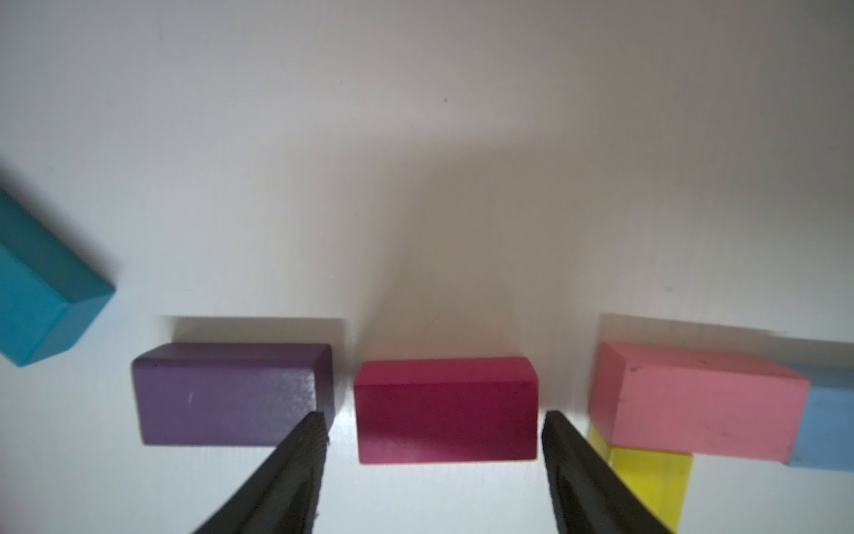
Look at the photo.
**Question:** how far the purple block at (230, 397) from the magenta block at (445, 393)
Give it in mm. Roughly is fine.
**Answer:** 70

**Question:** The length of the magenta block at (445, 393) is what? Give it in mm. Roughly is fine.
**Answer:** 58

